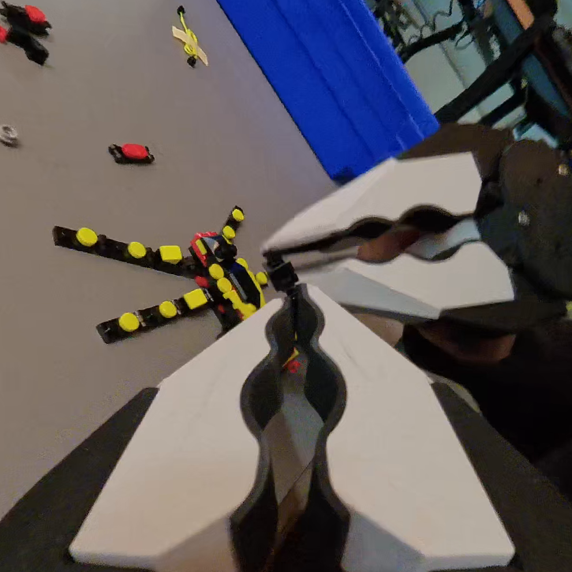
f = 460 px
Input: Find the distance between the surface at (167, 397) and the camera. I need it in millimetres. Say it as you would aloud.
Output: ninety-one millimetres
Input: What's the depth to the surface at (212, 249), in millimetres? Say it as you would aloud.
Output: two hundred forty-seven millimetres
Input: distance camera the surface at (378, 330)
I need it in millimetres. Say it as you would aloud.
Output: four hundred two millimetres
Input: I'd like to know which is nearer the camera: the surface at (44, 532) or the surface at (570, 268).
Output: the surface at (44, 532)
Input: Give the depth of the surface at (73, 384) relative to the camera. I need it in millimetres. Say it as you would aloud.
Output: one hundred seventy millimetres
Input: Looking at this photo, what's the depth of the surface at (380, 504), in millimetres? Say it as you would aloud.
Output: sixty-seven millimetres
